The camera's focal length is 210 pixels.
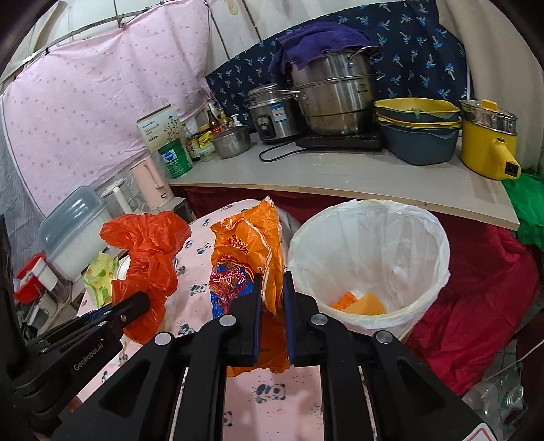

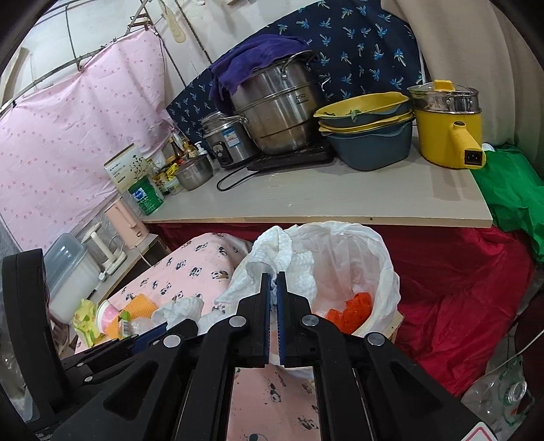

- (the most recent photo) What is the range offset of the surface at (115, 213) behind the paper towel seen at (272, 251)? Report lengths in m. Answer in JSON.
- {"answer_m": 0.638}
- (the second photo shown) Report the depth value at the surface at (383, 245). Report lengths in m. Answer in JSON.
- {"answer_m": 0.255}
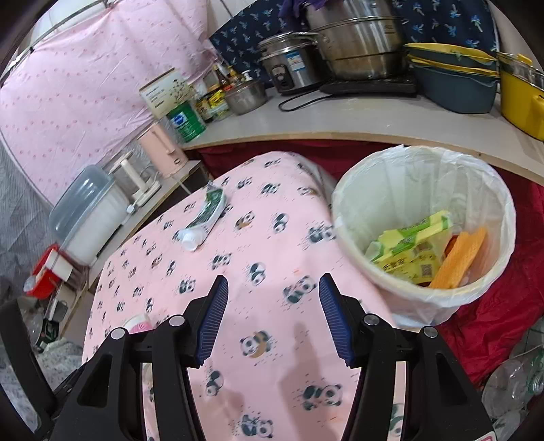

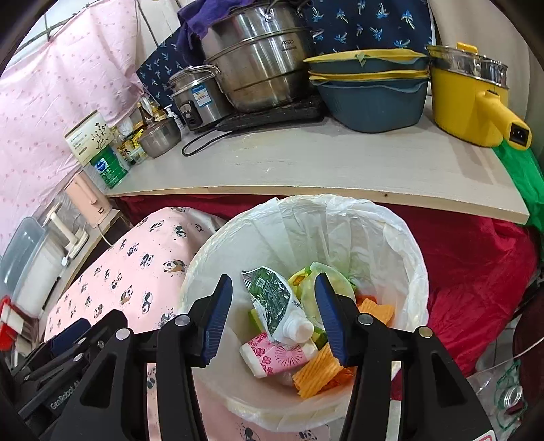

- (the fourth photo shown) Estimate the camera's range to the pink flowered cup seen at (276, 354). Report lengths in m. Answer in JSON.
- {"answer_m": 0.233}
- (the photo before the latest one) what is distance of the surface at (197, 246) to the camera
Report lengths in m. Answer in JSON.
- {"answer_m": 0.342}
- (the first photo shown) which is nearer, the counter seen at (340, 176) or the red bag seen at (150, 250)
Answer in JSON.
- {"answer": "red bag"}
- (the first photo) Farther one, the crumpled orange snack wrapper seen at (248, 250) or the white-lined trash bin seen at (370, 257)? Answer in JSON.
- {"answer": "white-lined trash bin"}
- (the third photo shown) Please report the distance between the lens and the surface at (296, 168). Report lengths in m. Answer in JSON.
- {"answer_m": 0.384}
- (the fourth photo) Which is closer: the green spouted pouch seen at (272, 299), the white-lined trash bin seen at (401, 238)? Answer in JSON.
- {"answer": "white-lined trash bin"}
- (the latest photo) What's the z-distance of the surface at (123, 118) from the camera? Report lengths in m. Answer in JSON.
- {"answer_m": 0.883}
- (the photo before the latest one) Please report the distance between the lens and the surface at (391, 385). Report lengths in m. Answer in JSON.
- {"answer_m": 0.042}
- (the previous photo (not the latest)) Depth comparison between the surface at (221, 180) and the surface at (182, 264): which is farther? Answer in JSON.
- {"answer": "surface at (221, 180)"}
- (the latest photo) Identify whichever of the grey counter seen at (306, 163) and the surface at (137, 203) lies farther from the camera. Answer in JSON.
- {"answer": "surface at (137, 203)"}
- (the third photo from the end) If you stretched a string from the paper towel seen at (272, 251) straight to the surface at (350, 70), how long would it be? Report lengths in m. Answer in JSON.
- {"answer_m": 0.836}
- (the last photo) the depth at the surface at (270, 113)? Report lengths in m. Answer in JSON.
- {"answer_m": 0.418}
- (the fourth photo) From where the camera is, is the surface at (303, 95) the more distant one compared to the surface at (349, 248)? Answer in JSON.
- {"answer": true}
